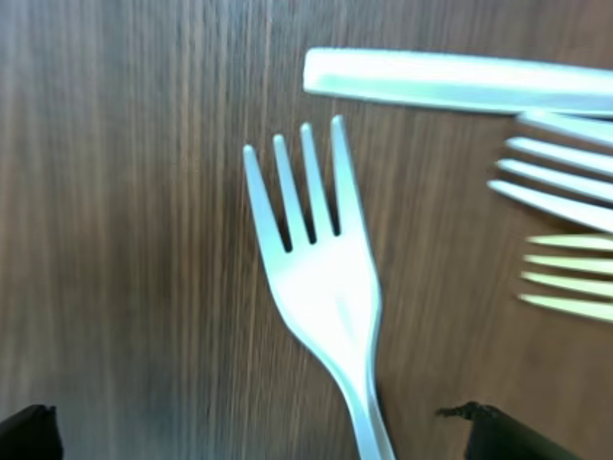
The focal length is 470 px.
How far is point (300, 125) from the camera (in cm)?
11.5
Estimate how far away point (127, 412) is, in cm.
13.0
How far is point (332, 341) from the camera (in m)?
0.128
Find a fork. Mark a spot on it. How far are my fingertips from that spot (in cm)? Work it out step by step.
Where the fingertips would meet: pixel (261, 429), depth: about 9.5 cm
Fork: pixel (321, 274), depth: about 12.4 cm
Forward = object depth - fingertip depth = 12.4 - 9.5 = 2.9 cm
Right of the fingertips: about 1.5 cm
Down from the fingertips: about -3.0 cm
Distance = sqrt(forward^2 + right^2 + down^2) = sqrt(2.9^2 + 1.5^2 + (-3.0)^2) = 4.4 cm
